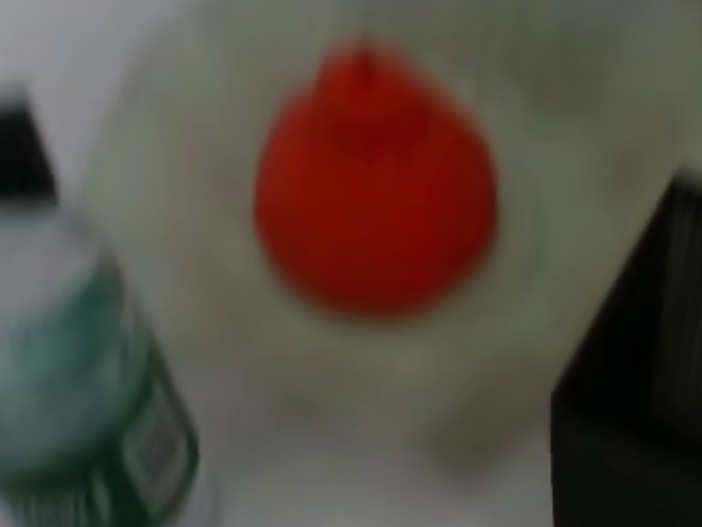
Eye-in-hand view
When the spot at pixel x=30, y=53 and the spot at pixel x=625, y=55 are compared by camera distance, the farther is the spot at pixel x=30, y=53.
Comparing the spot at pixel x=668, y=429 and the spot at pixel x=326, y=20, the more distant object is the spot at pixel x=326, y=20.
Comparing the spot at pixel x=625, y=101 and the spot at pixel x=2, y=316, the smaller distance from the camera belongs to the spot at pixel x=2, y=316.
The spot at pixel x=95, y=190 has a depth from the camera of 397 millimetres.
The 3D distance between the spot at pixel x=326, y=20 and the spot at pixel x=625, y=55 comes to 113 millimetres.
